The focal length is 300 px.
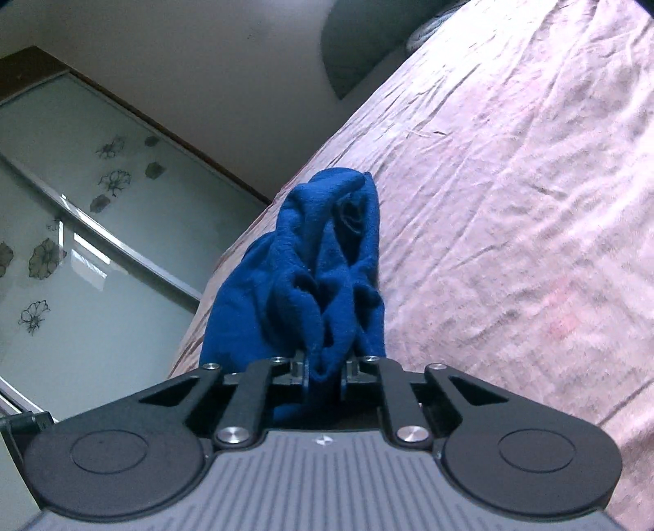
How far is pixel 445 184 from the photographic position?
0.177m

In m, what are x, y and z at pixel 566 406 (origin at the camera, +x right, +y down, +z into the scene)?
(0.069, 0.038, 0.061)

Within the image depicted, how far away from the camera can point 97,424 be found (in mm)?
48

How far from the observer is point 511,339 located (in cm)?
9.1

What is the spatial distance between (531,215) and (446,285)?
0.169 feet

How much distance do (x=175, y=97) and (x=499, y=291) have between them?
5.899 ft

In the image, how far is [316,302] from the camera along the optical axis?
0.146m

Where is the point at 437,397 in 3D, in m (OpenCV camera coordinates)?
(0.030, 0.033, 0.073)

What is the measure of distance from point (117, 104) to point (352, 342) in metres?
2.011

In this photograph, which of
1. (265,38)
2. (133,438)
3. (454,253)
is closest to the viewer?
(133,438)

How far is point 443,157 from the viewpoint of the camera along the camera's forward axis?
7.71 inches

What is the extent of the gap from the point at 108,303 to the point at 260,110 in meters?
1.144

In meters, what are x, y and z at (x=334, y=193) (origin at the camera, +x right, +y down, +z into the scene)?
(0.006, -0.052, 0.192)

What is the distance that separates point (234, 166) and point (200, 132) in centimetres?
28.7

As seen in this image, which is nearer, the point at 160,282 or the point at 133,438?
the point at 133,438

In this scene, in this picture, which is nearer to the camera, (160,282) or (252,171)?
(160,282)

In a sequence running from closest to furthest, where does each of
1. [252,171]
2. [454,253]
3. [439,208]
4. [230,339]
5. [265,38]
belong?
1. [454,253]
2. [439,208]
3. [230,339]
4. [265,38]
5. [252,171]

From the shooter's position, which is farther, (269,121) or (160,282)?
(269,121)

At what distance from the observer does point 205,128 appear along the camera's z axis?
4.771 ft

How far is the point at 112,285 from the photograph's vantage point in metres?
0.949

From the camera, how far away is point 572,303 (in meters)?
0.076

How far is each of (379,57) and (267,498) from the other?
4.884ft

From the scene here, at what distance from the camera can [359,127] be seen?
0.482 meters
